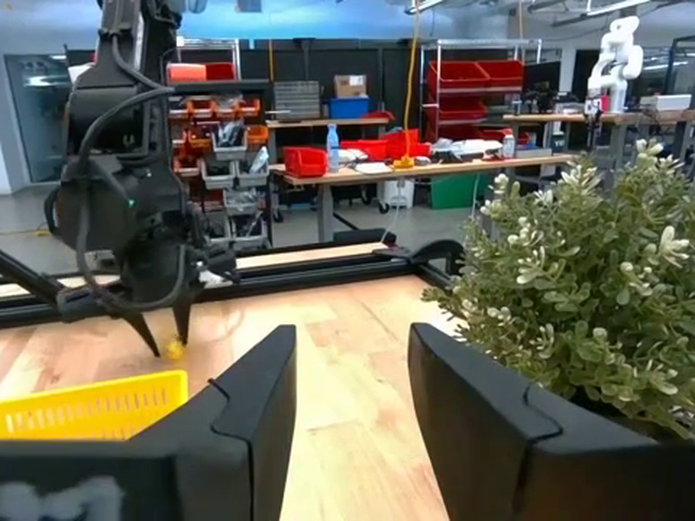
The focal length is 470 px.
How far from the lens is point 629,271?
0.241 m

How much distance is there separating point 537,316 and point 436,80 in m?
4.830

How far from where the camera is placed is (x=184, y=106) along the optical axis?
203.8 cm

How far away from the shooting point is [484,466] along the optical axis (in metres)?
0.071

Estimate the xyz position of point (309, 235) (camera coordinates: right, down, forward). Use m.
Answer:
(-0.288, -0.185, 3.408)

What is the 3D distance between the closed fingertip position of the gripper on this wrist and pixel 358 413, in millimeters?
320

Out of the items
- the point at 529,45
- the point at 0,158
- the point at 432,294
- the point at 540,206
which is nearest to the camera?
the point at 540,206

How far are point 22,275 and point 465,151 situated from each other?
2.601 m

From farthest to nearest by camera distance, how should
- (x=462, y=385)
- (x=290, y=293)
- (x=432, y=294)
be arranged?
1. (x=290, y=293)
2. (x=432, y=294)
3. (x=462, y=385)

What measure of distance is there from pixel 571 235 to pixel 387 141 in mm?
2460

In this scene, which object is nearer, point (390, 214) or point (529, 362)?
point (529, 362)

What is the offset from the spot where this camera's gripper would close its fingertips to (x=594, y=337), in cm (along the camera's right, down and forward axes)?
(12.2, 2.0, 13.4)

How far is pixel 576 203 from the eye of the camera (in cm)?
27.0

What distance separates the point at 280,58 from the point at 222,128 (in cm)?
262.2

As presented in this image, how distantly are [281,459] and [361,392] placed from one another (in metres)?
0.368

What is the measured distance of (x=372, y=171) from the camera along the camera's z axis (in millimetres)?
2365

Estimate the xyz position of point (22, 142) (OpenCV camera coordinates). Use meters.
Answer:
(-3.364, -1.224, 4.528)

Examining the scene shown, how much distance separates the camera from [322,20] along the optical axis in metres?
4.565

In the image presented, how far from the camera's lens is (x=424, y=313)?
60.4cm

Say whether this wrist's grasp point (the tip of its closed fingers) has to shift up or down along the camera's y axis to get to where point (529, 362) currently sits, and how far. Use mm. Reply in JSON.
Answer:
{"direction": "down", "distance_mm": 36}

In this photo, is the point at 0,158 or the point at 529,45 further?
the point at 529,45

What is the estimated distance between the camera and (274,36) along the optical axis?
14.478 feet

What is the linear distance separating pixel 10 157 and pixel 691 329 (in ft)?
18.379

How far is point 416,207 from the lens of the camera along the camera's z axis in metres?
4.788

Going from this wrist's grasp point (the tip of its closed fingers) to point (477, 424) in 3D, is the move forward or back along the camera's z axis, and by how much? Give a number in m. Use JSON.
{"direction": "back", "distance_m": 0.037}

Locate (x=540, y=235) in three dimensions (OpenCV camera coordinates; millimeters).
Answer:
(105, -14, 266)

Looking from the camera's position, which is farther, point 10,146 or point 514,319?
point 10,146
